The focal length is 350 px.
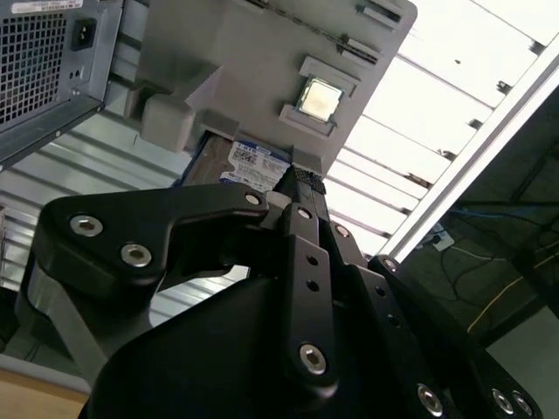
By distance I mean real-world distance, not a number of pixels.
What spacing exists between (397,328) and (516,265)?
1640 mm

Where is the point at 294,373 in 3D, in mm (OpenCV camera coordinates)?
(3, 30, 61)

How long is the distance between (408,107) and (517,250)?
4.563 feet

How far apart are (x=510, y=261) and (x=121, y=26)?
1.63m

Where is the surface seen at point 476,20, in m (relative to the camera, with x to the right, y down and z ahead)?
(0.177, -0.166, 0.305)

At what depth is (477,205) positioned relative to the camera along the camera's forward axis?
4.273 ft

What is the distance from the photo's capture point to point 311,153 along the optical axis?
1.209 feet

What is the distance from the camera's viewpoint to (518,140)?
1.19 m

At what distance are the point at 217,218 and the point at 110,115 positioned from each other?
0.32 metres

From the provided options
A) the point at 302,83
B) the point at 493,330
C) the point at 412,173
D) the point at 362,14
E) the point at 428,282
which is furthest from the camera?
the point at 493,330

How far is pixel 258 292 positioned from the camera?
87mm

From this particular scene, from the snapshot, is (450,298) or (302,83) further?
(450,298)

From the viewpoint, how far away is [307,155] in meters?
0.36

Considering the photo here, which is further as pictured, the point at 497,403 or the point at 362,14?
the point at 362,14

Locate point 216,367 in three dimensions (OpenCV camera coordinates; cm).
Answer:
(-1.1, 3.0, 6.4)

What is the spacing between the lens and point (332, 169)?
1.270ft

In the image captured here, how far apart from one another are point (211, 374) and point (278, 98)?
30.9cm

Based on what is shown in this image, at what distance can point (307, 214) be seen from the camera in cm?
13.0

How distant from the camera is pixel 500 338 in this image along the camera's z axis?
1.70 metres

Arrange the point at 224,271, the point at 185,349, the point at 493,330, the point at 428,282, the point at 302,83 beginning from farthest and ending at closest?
the point at 493,330
the point at 428,282
the point at 302,83
the point at 224,271
the point at 185,349

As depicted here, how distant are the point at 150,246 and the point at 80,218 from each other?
0.02m

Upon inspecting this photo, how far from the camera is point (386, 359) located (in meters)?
0.07

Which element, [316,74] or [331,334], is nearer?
[331,334]
